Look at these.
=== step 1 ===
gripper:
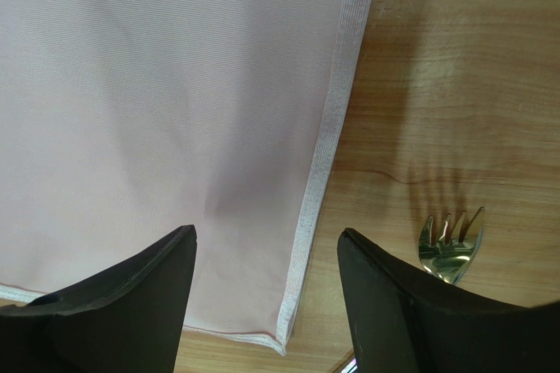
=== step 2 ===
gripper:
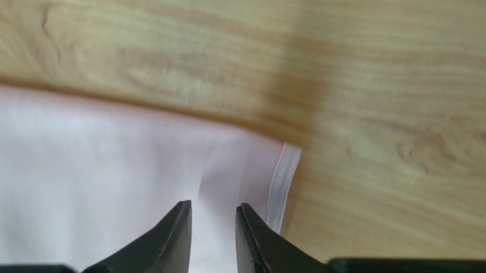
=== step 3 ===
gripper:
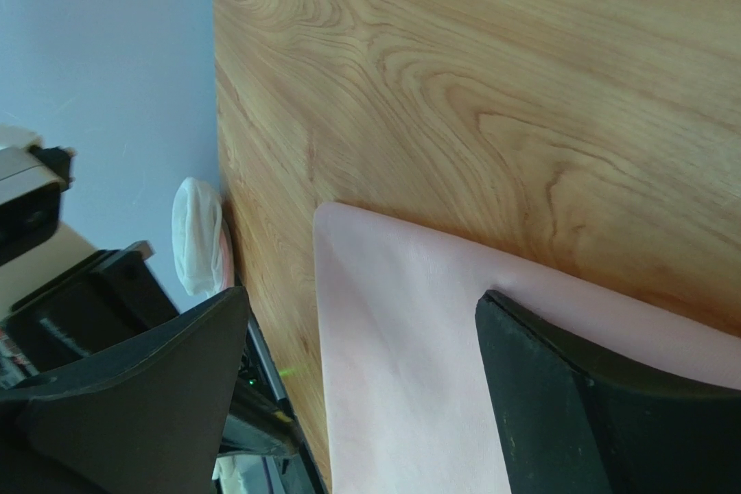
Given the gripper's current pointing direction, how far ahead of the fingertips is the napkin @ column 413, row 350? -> 2.2 cm more.
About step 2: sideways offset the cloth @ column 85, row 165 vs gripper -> For the cloth @ column 85, row 165: 6.9 cm to the left.
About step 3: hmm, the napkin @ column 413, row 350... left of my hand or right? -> Right, judging by the image.
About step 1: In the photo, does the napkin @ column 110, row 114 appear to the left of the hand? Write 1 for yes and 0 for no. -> 1
